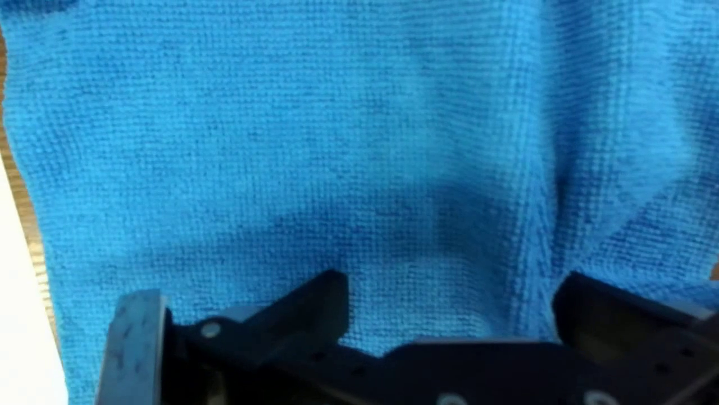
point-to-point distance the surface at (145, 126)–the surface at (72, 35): 35 millimetres
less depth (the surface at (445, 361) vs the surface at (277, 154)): The surface at (445, 361)
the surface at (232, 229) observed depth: 149 millimetres
